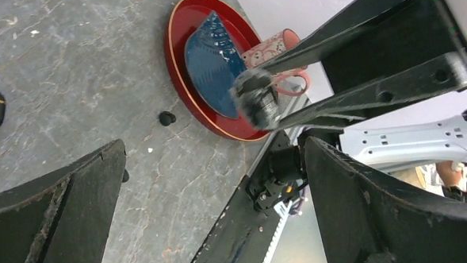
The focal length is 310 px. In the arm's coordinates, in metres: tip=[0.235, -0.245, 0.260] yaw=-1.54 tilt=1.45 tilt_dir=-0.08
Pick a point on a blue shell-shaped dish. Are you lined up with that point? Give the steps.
Blue shell-shaped dish: at (214, 63)
Spot straight below the gripper: (44, 216)
Gap right in the image: about 0.207 m
Gap up in the image: about 0.286 m
Image right, in the arm's axes = (cos(yaw), sin(yaw)) = (cos(-1.54), sin(-1.54)) = (0.031, -1.000)
Image up, in the arm's axes = (-sin(yaw), cos(yaw)) = (1.000, 0.031)
Move = gap right * image right + gap up * image up = 0.207 * (0.031, -1.000) + 0.286 * (1.000, 0.031) = (0.292, -0.198) m
Target = tip + move = (0.235, -0.245) + (0.292, -0.198) = (0.527, -0.443) m
Length of the move = sqrt(0.292^2 + (-0.198)^2) = 0.353 m
Lined up (within 0.02 m)? 0.353 >= 0.02, so no
